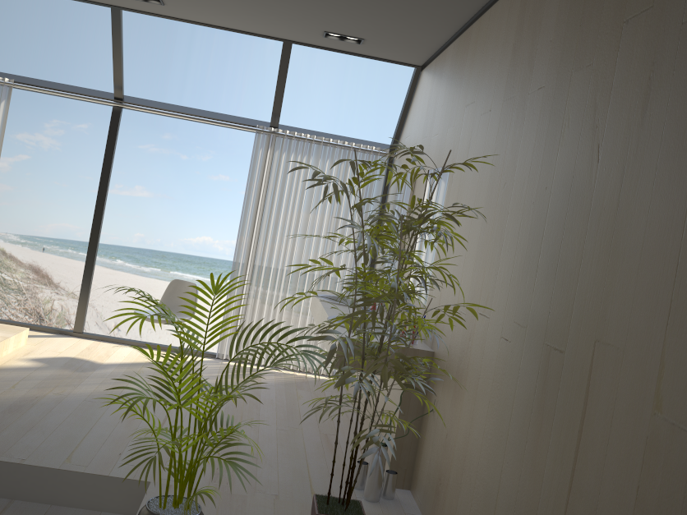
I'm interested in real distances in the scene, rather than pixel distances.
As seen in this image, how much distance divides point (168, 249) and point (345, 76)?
5644 mm

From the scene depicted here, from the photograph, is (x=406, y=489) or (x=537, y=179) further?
(x=406, y=489)

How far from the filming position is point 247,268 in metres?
6.37

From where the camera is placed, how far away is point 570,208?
99.2 inches

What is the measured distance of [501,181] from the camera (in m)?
3.33

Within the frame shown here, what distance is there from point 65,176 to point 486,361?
14.3 meters

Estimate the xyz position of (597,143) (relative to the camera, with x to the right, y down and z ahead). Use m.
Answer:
(0.84, -0.38, 2.39)

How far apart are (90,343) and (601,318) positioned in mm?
5014

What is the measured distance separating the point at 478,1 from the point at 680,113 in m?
2.41

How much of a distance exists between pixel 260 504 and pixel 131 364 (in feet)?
8.56

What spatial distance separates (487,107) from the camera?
3765 mm

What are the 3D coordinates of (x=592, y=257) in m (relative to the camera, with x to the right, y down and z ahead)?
(0.78, 0.00, 2.30)

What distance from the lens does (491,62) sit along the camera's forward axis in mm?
3824

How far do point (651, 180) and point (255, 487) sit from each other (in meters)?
2.53

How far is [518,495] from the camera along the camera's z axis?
2.58 metres

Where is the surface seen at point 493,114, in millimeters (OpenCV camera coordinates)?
(754, -720, 3639)

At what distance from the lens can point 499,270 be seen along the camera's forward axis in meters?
3.17

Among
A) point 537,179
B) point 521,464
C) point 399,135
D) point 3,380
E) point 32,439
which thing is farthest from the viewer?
point 399,135

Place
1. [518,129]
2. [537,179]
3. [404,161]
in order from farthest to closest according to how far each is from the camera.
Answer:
[404,161]
[518,129]
[537,179]

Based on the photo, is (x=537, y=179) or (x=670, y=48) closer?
(x=670, y=48)

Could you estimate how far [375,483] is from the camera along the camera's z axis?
149 inches

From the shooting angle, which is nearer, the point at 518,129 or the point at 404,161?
the point at 518,129

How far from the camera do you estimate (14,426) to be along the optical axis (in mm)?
3932
